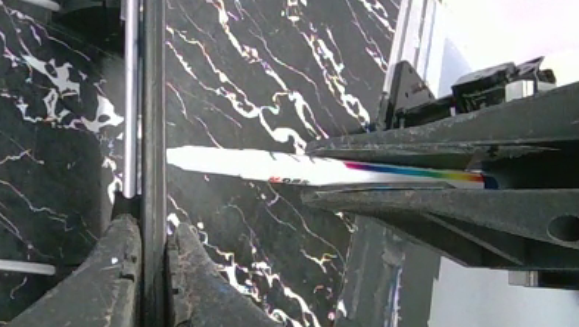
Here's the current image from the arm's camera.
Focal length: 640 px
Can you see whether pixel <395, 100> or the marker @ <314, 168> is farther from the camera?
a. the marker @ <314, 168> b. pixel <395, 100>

b. pixel <395, 100>

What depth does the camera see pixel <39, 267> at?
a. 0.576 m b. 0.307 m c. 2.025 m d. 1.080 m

b. 0.307 m

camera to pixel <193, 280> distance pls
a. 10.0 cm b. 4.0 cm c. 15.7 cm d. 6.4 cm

a. 10.0 cm

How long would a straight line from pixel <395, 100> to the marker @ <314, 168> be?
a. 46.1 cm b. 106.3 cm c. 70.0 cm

a. 46.1 cm

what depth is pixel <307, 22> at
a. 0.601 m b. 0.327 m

a. 0.601 m

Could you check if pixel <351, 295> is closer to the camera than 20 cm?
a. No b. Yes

a. No

